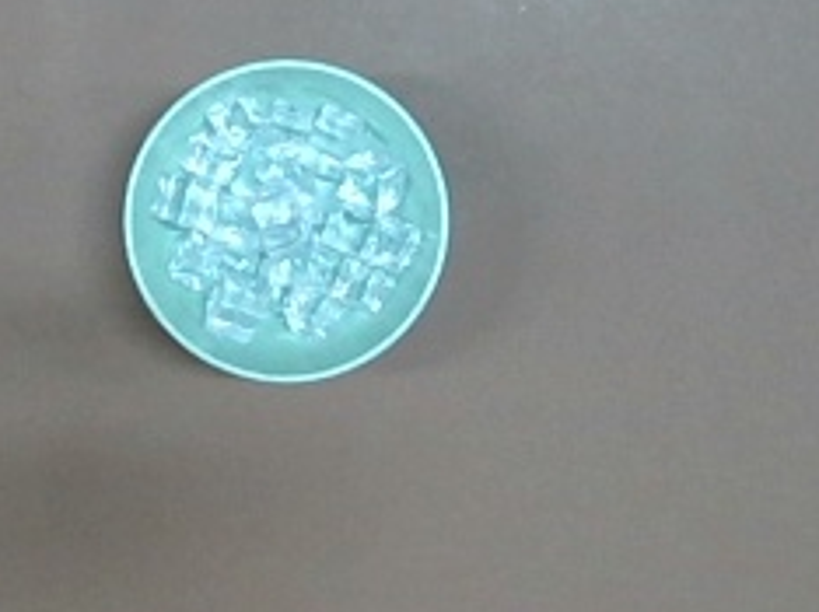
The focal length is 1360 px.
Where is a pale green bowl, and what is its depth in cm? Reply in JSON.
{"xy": [271, 358], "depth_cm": 58.7}
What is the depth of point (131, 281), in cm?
62.1
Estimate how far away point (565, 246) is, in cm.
60.9
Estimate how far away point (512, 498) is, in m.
0.62
